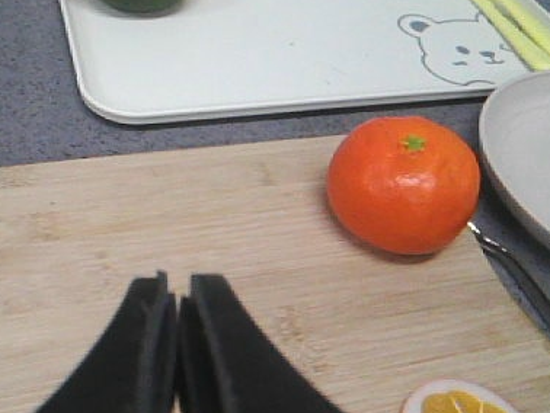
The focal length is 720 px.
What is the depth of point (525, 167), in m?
0.44
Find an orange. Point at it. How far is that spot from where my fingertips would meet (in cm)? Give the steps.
Where the fingertips would meet: pixel (174, 363), depth ~ 11.6 cm
Orange: pixel (403, 175), depth ~ 33.2 cm
Forward = object depth - fingertip depth = 33.2 - 11.6 = 21.6 cm
Right of the fingertips ~ 10.5 cm
Down from the fingertips ~ -2.6 cm
Distance = sqrt(forward**2 + right**2 + down**2) = sqrt(21.6**2 + 10.5**2 + (-2.6)**2) = 24.2 cm
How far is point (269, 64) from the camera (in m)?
0.49
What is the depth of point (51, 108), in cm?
43.4
